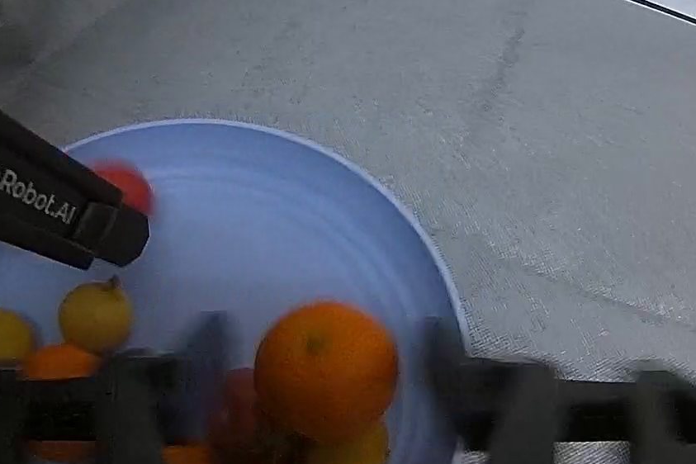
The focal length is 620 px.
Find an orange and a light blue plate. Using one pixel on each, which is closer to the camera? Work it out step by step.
Orange: pixel (325, 365), depth: about 12.5 cm
Light blue plate: pixel (266, 223), depth: about 22.7 cm
Comparison: 12.5 < 22.7
Closer: orange
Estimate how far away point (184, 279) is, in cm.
21.7
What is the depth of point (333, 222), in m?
0.221
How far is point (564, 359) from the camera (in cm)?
20.0
